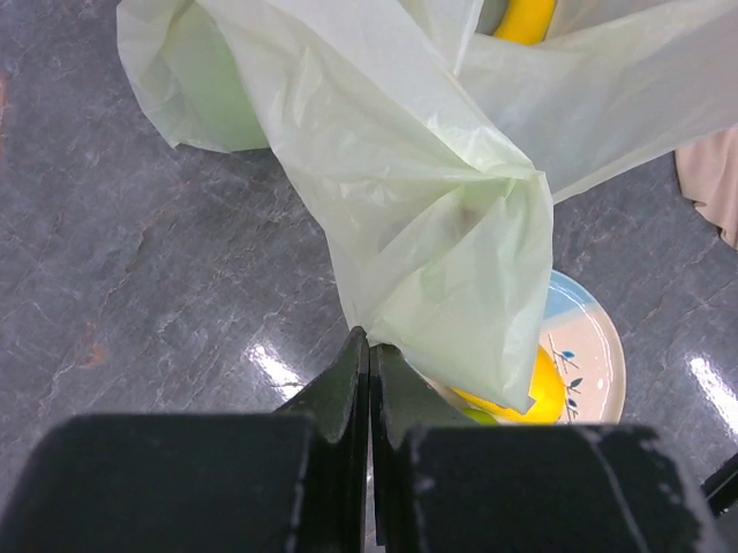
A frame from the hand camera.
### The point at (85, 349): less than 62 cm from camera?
Yes

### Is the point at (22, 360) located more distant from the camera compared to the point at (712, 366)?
No

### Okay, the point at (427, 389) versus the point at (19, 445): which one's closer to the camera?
The point at (427, 389)

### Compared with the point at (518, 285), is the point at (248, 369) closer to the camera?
No

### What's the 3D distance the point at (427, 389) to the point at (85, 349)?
33.7 cm

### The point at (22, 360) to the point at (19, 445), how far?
6.5 cm

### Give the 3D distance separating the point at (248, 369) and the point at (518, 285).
28.5 cm

